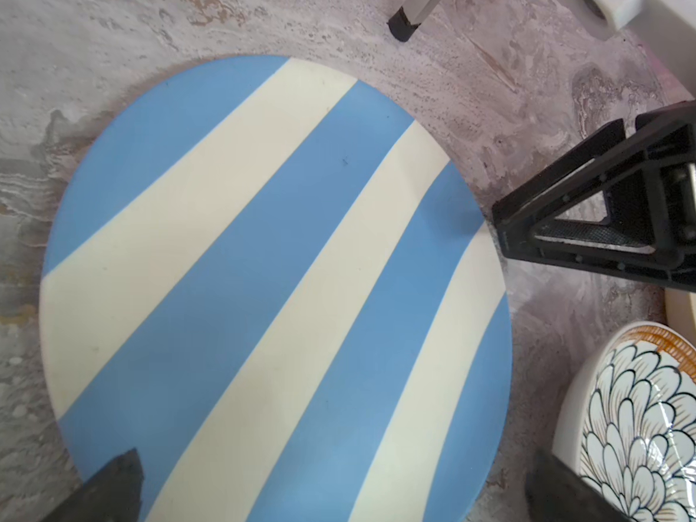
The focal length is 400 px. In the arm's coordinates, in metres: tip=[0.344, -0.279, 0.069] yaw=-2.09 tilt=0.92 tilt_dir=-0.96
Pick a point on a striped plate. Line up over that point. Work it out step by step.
Striped plate: at (274, 327)
Where the gripper would land: (250, 449)
Error right in the picture ≈ 0.008 m
Error up in the picture ≈ 0.041 m
Picture right, in the arm's axes = (cos(yaw), sin(yaw)) = (cos(-2.09), sin(-2.09)) = (-0.496, -0.868)
Picture up, in the arm's axes = (-sin(yaw), cos(yaw)) = (0.868, -0.496)
Move = error right × picture right + error up × picture up = 0.008 × (-0.496, -0.868) + 0.041 × (0.868, -0.496) = (0.032, -0.027) m
New position = tip + move = (0.344, -0.279) + (0.032, -0.027) = (0.376, -0.306) m
Distance to move = √(0.032² + (-0.027)²) = 0.042 m
Lined up already (within 0.02 m)? 0.042 ≥ 0.02, so no
